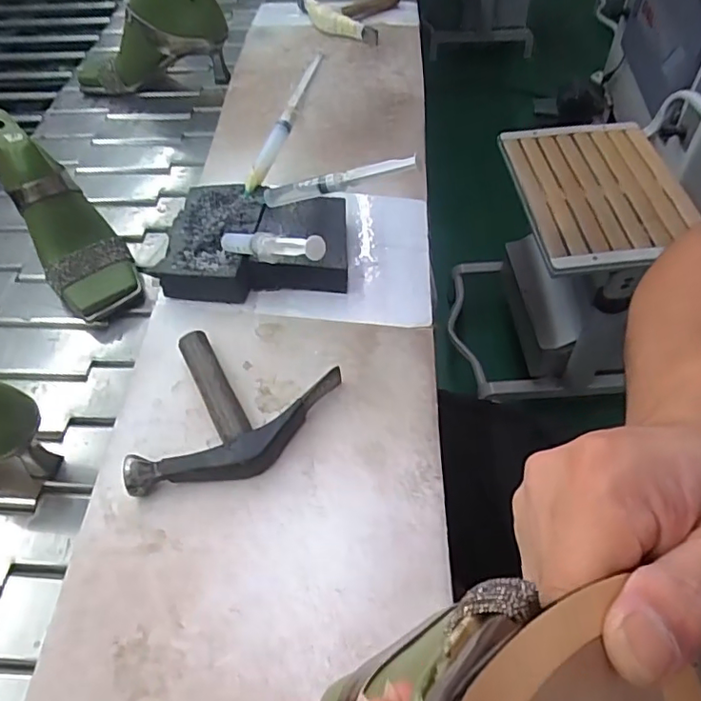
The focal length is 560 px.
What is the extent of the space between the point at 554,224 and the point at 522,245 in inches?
9.45

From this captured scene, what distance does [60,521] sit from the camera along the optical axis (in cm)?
45.3

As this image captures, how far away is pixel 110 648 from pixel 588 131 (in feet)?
3.702

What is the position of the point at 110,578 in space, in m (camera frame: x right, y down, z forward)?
(-0.158, 0.150, 0.369)

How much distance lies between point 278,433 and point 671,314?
261 millimetres

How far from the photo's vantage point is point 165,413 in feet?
1.448

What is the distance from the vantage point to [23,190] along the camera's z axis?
550mm

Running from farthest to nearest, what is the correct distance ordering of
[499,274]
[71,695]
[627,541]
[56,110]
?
[499,274] → [56,110] → [71,695] → [627,541]

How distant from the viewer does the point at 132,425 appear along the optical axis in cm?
43.7

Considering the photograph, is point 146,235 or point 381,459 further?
point 146,235

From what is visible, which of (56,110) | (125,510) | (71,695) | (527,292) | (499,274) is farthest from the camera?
(499,274)

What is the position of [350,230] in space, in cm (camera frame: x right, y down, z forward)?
(0.0, -11.7, 55.2)

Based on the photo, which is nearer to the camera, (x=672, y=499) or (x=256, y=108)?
(x=672, y=499)

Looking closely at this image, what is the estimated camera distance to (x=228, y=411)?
1.371 ft

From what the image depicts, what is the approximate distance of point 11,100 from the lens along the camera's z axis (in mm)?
862

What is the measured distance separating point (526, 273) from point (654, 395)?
1.010 meters

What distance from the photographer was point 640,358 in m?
0.304

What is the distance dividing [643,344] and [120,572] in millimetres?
353

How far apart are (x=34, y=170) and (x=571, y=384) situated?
104.1 centimetres

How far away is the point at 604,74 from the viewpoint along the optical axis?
1902mm

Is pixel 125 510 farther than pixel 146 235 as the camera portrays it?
No

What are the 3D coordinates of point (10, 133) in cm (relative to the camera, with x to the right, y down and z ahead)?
(-33.8, -21.5, 55.9)

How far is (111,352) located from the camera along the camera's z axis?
1.796 feet
